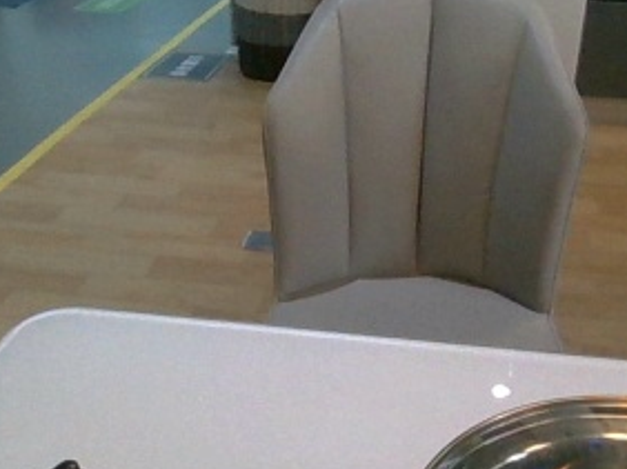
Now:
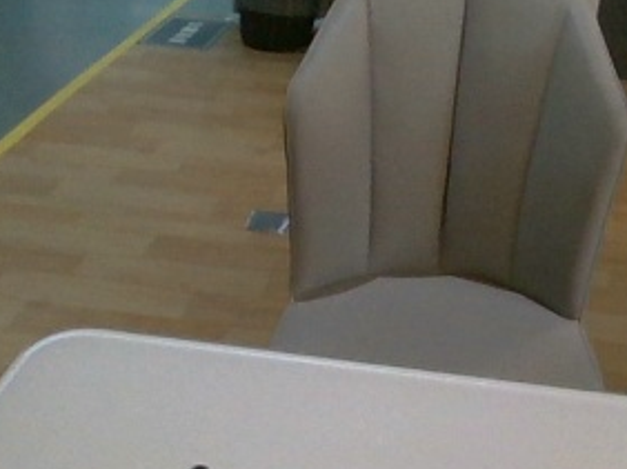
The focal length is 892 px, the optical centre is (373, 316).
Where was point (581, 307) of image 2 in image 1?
[549, 301]
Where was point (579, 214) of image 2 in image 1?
[544, 212]
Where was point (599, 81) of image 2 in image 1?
[556, 86]
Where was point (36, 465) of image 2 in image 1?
[23, 419]
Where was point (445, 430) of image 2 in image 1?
[392, 386]
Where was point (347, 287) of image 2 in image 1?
[330, 289]
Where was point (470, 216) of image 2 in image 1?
[444, 219]
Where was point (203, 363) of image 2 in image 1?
[176, 335]
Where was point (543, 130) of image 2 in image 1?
[508, 134]
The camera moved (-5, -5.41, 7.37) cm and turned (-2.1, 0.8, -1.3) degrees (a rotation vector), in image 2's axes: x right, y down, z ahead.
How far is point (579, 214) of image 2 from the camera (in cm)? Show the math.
In image 1: (544, 212)
Lens distortion: small
Corrected for the turn = (544, 212) rotated by (2.1, -0.8, 1.3) degrees = (535, 183)
Disparity in x = 535 - 579 = -44 px
Pixels from centre = 535 - 373 = 162 px
Depth = (focal length * move right - pixels from centre * move ahead) / disparity = (892 * (-5) - 162 * 7.37) / (-44) = (-4460 - 1193.94) / (-44) = -5653.94 / (-44) = 128.5 cm
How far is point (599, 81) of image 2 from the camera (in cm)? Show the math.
In image 1: (556, 86)
Lens distortion: small
Corrected for the turn = (556, 86) rotated by (2.1, -0.8, 1.3) degrees = (550, 56)
Disparity in x = 550 - 599 = -49 px
Pixels from centre = 550 - 373 = 177 px
Depth = (focal length * move right - pixels from centre * move ahead) / disparity = (892 * (-5) - 177 * 7.37) / (-49) = (-4460 - 1304.49) / (-49) = -5764.49 / (-49) = 117.6 cm
